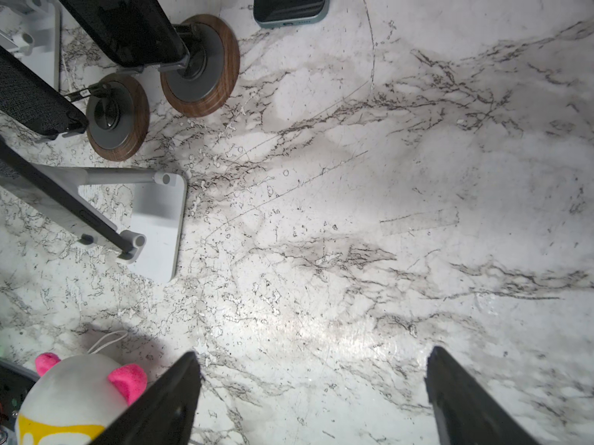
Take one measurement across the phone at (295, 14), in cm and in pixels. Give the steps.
Physical size: about 6.8 cm
Opposite edges: (253, 14), (326, 14)
Size in pixels = 326 - 253 = 73 px
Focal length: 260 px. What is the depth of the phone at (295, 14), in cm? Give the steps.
Distance from the camera = focal length * physical size / size in pixels = 260 * 6.8 / 73 = 24.2 cm
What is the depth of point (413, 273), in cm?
20.7
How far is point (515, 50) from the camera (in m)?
0.18
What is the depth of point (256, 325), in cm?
25.1
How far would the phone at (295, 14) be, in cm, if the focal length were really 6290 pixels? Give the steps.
Distance from the camera = focal length * physical size / size in pixels = 6290 * 6.8 / 73 = 585.9 cm
